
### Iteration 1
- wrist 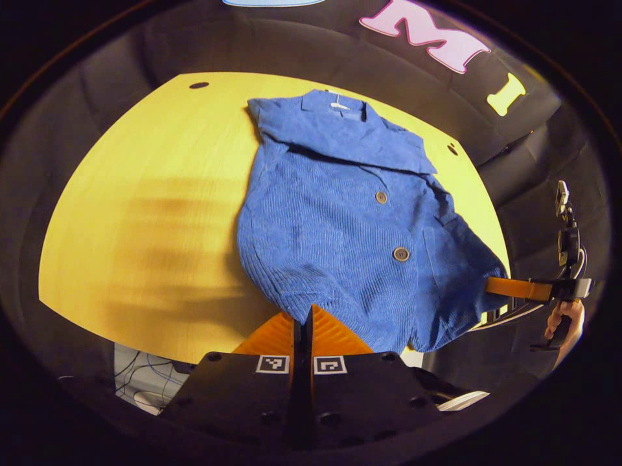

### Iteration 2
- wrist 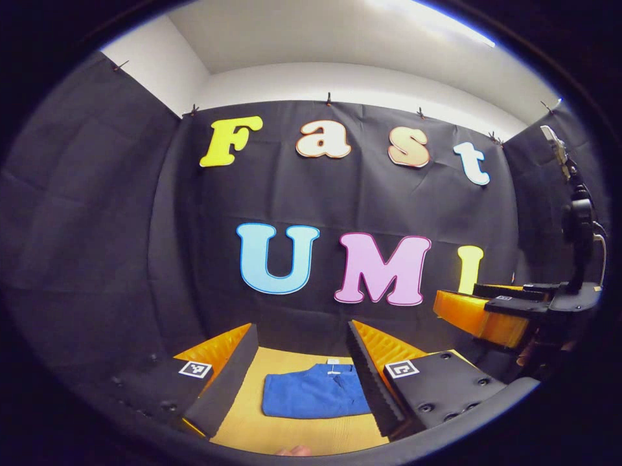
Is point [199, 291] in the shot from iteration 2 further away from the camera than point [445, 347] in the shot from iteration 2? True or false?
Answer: True.
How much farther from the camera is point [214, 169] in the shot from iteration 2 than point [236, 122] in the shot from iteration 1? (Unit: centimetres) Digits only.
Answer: 52.4
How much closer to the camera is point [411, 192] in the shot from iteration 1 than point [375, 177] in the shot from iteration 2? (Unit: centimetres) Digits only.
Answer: 35.9
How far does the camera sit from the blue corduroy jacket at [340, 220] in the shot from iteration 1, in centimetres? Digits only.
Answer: 26.6
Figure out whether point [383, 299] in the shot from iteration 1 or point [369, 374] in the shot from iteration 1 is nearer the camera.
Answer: point [369, 374] in the shot from iteration 1
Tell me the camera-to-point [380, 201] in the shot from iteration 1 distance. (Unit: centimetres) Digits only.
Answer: 30.0
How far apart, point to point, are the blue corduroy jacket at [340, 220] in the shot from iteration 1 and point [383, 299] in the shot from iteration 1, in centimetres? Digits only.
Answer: 12.5
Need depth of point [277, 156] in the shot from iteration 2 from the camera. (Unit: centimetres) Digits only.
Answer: 78.2
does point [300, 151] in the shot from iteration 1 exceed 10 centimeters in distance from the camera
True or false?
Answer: True.
